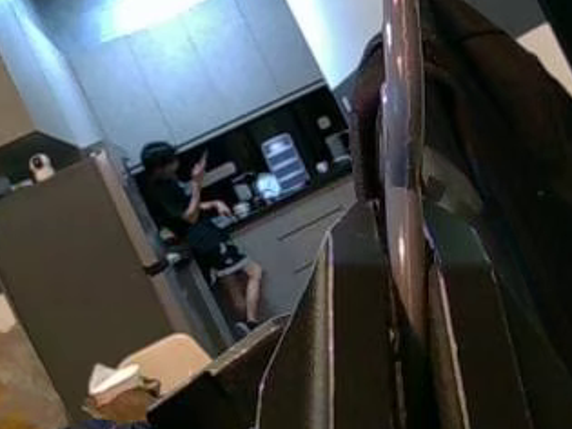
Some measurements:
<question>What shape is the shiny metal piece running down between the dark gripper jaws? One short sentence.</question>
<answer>It is a long, narrow rod.</answer>
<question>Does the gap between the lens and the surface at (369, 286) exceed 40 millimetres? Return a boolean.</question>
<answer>True</answer>
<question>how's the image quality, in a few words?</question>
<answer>Grainy and a bit blurry</answer>
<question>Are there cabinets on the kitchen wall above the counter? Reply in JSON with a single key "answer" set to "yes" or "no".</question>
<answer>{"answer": "yes"}</answer>
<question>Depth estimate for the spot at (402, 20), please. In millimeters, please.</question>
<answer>Approx. 94 millimetres</answer>
